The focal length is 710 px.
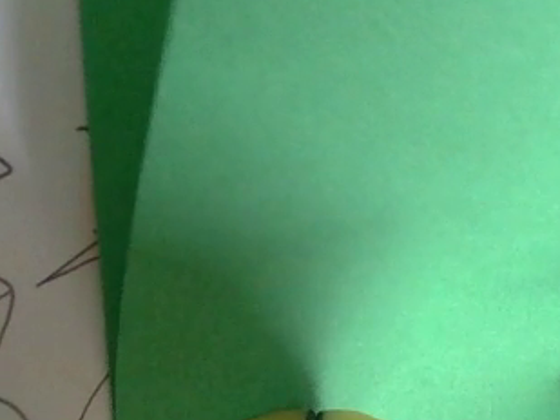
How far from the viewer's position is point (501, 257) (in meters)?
0.110

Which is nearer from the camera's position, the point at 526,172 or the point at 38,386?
the point at 38,386

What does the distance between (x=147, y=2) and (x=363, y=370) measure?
5.8 centimetres

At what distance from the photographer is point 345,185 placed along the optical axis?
0.275 ft

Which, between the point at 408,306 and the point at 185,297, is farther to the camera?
the point at 408,306

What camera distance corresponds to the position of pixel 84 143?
0.065 meters

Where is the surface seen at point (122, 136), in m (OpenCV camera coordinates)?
(-0.015, -0.007, 0.066)

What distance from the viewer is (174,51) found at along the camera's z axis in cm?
6.6

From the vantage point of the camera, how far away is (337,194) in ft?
0.275

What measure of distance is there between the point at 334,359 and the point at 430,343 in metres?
0.020

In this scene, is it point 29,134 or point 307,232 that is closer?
point 29,134

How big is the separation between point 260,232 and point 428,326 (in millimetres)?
38

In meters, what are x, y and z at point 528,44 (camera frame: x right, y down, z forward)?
(0.034, -0.023, 0.095)

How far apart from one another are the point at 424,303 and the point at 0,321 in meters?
0.059

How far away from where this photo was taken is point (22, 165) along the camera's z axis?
2.44 inches

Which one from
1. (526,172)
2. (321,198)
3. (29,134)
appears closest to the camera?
(29,134)

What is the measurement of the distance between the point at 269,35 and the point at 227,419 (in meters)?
0.045

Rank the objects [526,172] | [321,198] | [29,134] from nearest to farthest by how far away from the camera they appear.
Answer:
[29,134] < [321,198] < [526,172]

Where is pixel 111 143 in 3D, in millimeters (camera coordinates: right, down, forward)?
(-16, -6, 66)

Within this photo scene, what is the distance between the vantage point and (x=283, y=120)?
0.075 metres

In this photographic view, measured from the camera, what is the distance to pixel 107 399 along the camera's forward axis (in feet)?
0.243

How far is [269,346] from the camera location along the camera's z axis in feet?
0.279

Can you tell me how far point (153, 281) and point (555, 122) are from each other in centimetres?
6.7
